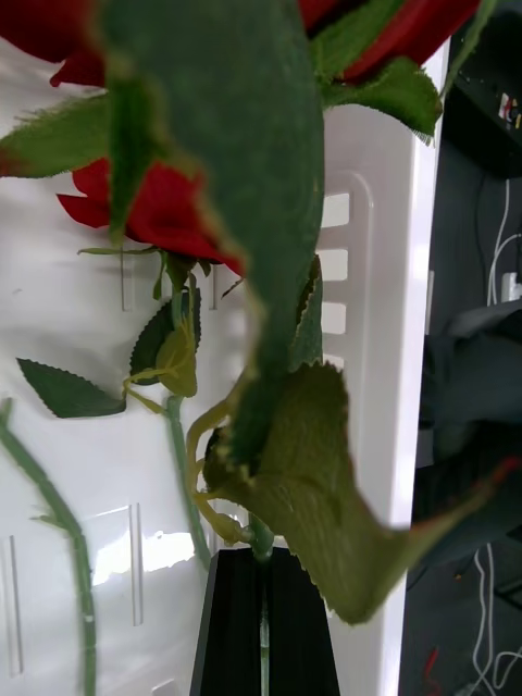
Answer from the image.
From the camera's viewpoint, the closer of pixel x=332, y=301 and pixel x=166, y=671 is pixel x=332, y=301.
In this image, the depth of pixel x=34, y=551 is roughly 20.5 centimeters.
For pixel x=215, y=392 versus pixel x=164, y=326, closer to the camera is pixel x=164, y=326.
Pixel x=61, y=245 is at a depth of 19.6 centimeters.
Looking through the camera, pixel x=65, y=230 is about 19.6 centimeters away.
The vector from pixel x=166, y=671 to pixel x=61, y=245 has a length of 24.6 centimeters.
